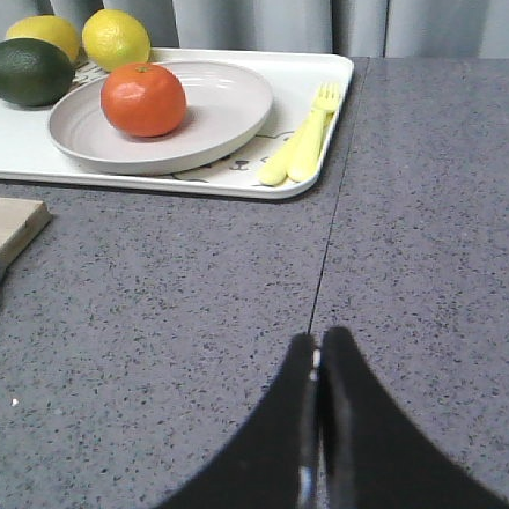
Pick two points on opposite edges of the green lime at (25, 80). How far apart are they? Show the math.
Actual size ≈ 6.4 cm
Edge pixels: (25, 38), (25, 105)
Apparent size = 105 − 38 = 67 px
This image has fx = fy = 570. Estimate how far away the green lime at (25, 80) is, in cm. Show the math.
Depth = focal length × actual size ÷ apparent size = 570 × 6.4 ÷ 67 = 54.4 cm
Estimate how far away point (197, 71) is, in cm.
60.4
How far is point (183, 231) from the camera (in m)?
0.412
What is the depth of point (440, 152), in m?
0.486
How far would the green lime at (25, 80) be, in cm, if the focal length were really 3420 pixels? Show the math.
Depth = focal length × actual size ÷ apparent size = 3420 × 6.4 ÷ 67 = 326.7 cm
